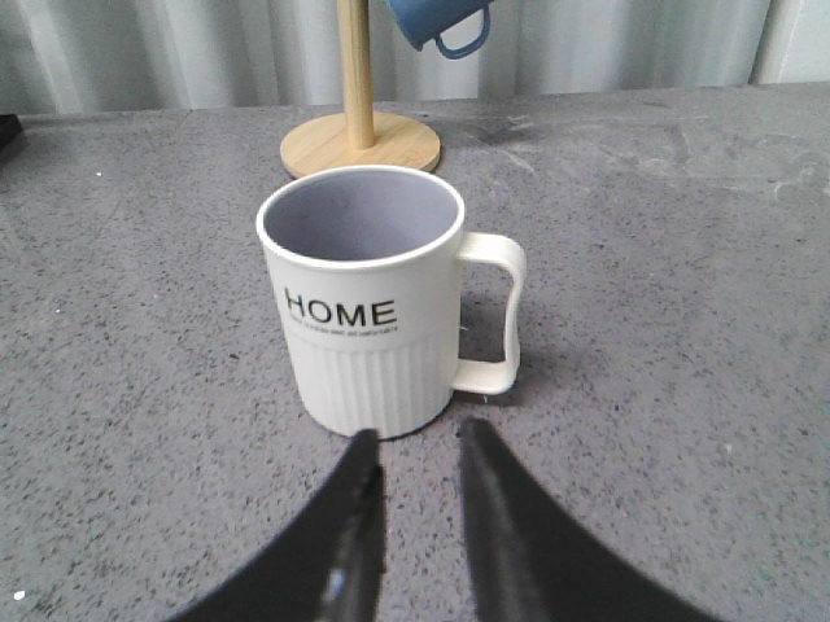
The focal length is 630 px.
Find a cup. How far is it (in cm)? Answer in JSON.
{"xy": [370, 305], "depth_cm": 22.3}
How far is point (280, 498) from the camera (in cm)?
25.2
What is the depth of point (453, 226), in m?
0.23
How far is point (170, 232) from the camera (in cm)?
42.5
